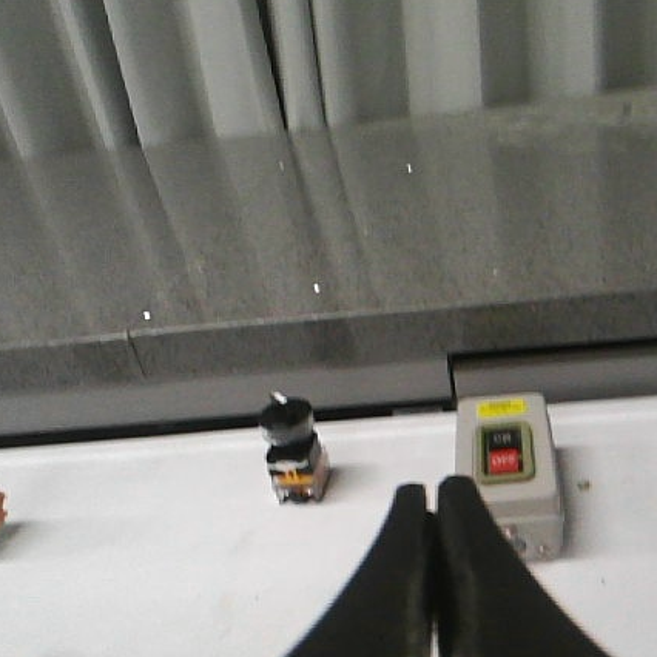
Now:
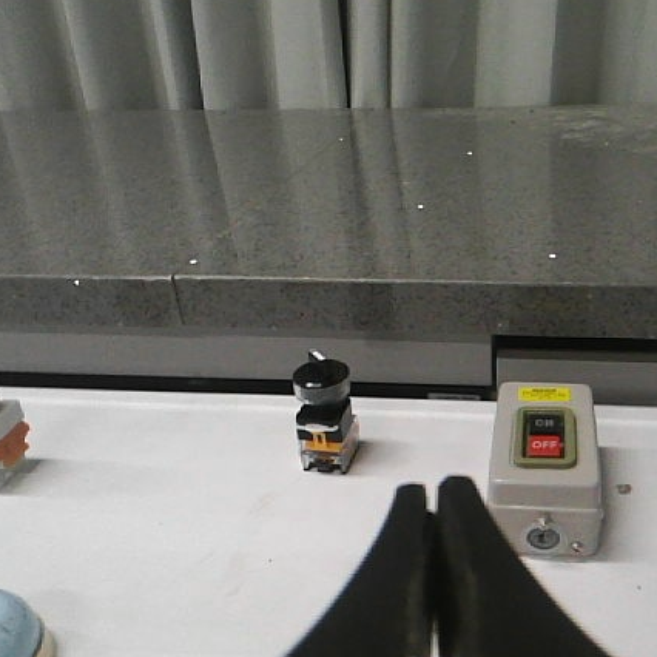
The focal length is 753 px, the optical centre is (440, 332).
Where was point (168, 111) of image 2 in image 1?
[105, 152]
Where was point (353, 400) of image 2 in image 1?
[320, 428]
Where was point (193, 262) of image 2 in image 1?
[147, 316]
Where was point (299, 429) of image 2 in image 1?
[271, 468]
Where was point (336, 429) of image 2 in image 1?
[306, 464]
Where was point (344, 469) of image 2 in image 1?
[318, 497]
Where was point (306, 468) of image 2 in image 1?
[281, 501]
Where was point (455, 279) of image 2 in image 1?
[405, 305]
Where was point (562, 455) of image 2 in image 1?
[521, 469]
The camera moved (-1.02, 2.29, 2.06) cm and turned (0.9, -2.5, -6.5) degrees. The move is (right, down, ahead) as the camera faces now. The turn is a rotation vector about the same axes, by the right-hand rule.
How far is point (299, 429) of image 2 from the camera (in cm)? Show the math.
Same point in image 1: (271, 468)
Lens distortion: small
Corrected for the turn = (271, 468) rotated by (-0.9, 2.5, 6.5) degrees = (290, 461)
Shift in y = 461 − 429 = 32 px
Pixels from centre = 461 − 332 = 129 px
Depth = (focal length × move down − pixels from centre × move ahead) ÷ shift = (753 × 2.29 − 129 × 2.06) ÷ 32 = (1724.37 − 265.74) ÷ 32 = 1458.63 ÷ 32 = 45.6 cm
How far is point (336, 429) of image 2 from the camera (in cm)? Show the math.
Same point in image 1: (306, 464)
Lens distortion: small
Corrected for the turn = (306, 464) rotated by (-0.9, 2.5, 6.5) degrees = (325, 461)
Shift in y = 461 − 429 = 32 px
Pixels from centre = 461 − 332 = 129 px
Depth = (focal length × move down − pixels from centre × move ahead) ÷ shift = (753 × 2.29 − 129 × 2.06) ÷ 32 = (1724.37 − 265.74) ÷ 32 = 1458.63 ÷ 32 = 45.6 cm
